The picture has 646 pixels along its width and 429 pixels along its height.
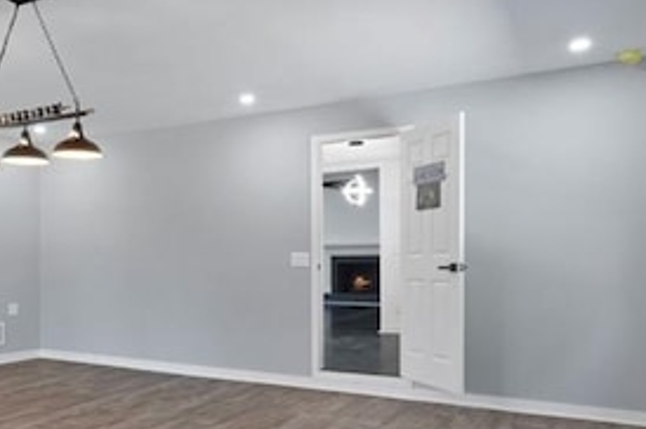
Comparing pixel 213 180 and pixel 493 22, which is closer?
pixel 493 22

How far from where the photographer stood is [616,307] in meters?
4.93

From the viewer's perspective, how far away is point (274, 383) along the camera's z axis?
228 inches

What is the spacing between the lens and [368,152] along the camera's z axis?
9350mm

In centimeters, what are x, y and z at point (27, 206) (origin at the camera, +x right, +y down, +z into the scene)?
(-356, -10, 676)

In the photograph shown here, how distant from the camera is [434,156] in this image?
4.97 meters

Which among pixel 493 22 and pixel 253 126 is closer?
pixel 493 22

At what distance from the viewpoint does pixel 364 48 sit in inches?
175

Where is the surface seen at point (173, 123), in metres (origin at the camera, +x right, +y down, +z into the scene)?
(-1.63, -0.95, 6.35)

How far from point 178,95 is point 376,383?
3099 millimetres

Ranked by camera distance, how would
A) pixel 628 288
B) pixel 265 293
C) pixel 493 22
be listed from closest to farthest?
1. pixel 493 22
2. pixel 628 288
3. pixel 265 293

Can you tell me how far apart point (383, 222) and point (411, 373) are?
543 centimetres

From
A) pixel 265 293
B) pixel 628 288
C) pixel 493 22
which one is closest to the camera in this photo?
pixel 493 22

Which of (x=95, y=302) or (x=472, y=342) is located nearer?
(x=472, y=342)

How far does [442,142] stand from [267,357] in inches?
101

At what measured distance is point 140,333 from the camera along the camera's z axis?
638 centimetres

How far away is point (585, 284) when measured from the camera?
5.00 m

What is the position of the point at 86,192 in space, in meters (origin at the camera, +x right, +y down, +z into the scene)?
(-2.79, -0.26, 6.74)

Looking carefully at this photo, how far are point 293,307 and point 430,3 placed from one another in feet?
9.94

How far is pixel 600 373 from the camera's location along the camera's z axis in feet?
16.1

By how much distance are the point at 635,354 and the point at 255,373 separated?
3055 mm

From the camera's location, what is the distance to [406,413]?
4805mm

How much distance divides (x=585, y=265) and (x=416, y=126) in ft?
5.31
